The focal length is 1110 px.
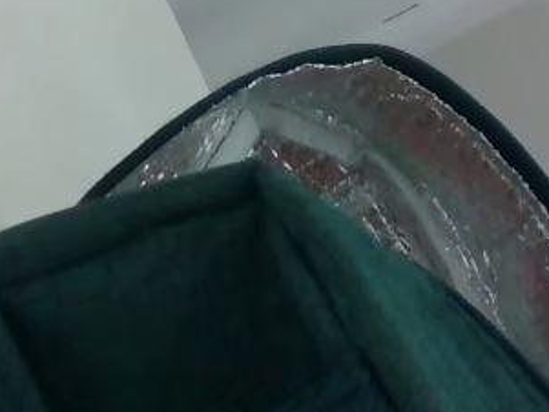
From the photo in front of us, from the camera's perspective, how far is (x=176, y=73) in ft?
2.556

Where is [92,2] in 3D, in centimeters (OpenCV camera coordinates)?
(-11.1, -12.4, 67.4)

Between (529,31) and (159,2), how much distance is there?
686 millimetres

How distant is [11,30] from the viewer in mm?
542

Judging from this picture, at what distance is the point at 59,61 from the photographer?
0.584m

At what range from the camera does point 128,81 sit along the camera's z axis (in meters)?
0.678

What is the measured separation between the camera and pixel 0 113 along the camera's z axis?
19.32 inches

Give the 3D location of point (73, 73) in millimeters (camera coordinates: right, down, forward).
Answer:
(-108, -72, 594)

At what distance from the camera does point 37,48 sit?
56.2cm

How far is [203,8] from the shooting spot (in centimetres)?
93.5

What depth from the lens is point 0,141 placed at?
18.85 inches

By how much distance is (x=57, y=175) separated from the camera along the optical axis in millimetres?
518

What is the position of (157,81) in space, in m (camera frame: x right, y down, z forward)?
(-0.077, -0.083, 0.731)

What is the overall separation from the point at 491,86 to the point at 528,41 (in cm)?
6.8

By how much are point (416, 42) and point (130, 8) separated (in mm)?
673
